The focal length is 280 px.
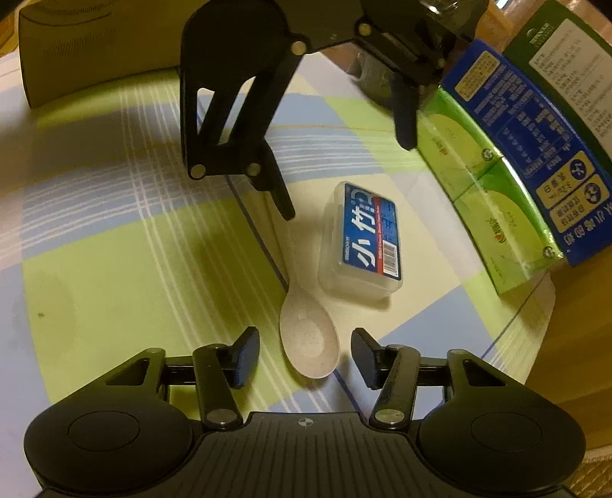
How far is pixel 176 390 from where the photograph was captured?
0.441 feet

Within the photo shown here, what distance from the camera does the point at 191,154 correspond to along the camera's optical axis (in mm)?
114

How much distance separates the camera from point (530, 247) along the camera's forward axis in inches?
9.31

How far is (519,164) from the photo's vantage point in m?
0.23

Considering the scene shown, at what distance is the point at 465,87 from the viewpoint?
26.3 cm

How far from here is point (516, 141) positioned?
0.754 ft

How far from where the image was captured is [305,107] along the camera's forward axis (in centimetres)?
30.4

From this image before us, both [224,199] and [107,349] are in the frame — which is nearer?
[107,349]

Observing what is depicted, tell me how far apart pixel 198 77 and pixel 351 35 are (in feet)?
0.25

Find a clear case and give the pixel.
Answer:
(361, 241)

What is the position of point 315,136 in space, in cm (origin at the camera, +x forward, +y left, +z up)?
(28.2, -1.1, 13.6)

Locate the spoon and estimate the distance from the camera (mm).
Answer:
[310,345], 175 mm

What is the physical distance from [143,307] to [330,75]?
0.42m

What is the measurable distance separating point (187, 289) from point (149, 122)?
0.17 m

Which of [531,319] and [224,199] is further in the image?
[531,319]

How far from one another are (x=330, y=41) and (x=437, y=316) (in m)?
0.22

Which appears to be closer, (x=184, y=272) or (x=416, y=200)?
(x=184, y=272)

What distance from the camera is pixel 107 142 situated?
0.19m

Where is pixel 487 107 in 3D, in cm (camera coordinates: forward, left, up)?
(24.8, -21.4, 18.5)
